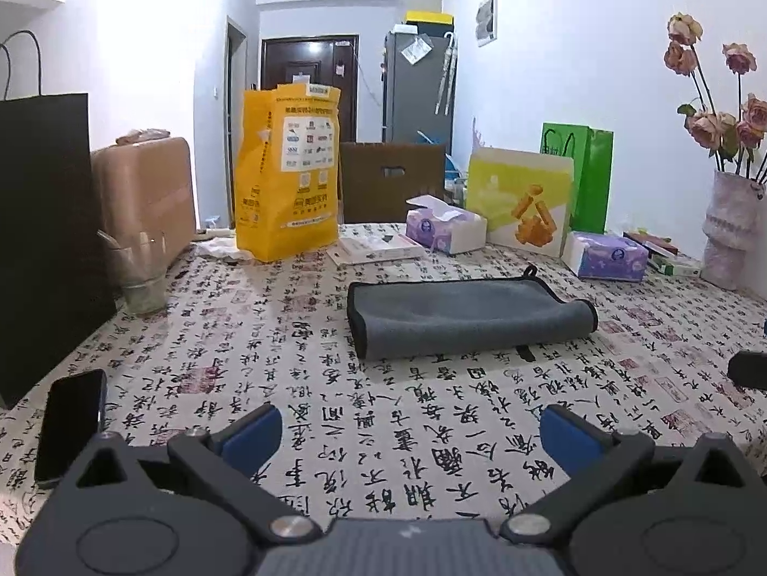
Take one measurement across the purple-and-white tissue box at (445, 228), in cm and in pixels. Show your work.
Actual span ≈ 16.3 cm
Endpoints: (408, 213), (484, 244)
Apparent span = sqrt((484 - 408)^2 + (244 - 213)^2) = 82 px
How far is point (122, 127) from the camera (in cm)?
219.5
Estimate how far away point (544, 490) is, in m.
0.263
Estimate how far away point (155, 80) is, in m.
2.127
